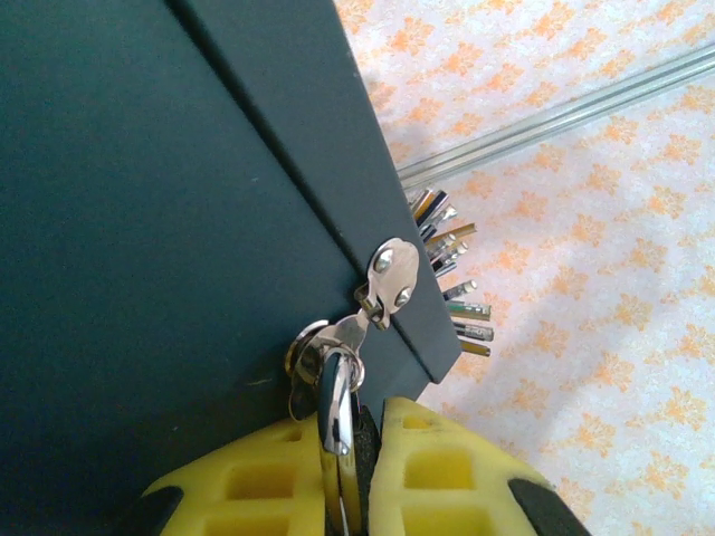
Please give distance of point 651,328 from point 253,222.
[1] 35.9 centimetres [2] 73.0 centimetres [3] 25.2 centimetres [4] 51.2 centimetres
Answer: [2]
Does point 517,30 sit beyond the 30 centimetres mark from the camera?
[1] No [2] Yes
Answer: [2]
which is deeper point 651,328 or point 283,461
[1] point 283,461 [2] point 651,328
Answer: [2]
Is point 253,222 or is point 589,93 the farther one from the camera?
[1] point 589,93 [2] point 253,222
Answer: [1]
